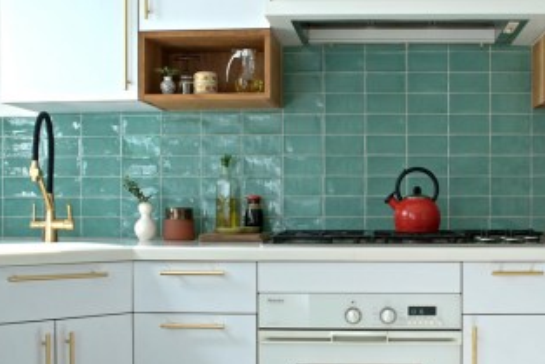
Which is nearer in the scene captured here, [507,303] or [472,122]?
[507,303]

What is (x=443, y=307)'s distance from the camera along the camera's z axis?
221cm

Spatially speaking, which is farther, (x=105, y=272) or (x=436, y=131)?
(x=436, y=131)

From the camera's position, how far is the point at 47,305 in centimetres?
226

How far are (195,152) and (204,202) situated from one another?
0.21 metres

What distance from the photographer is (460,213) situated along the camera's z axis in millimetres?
2831

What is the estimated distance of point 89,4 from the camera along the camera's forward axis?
270cm

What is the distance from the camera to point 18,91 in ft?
8.93

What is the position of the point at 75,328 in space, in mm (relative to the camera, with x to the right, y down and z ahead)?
(-605, 456, 2289)

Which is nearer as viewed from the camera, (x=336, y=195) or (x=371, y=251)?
(x=371, y=251)

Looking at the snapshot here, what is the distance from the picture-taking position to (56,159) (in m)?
3.09

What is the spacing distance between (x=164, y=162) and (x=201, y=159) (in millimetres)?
154

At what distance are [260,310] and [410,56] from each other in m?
1.25

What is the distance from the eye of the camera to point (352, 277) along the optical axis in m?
2.25

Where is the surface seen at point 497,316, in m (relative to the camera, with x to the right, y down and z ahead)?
(0.71, 0.42, 2.18)

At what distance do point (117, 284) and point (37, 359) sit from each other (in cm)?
32

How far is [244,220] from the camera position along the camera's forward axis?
9.39ft

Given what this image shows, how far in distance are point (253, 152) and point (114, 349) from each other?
3.30ft

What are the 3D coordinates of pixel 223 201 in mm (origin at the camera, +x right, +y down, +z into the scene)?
(-187, 78, 2873)

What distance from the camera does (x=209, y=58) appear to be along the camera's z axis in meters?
2.97

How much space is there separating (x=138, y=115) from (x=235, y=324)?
3.69 feet
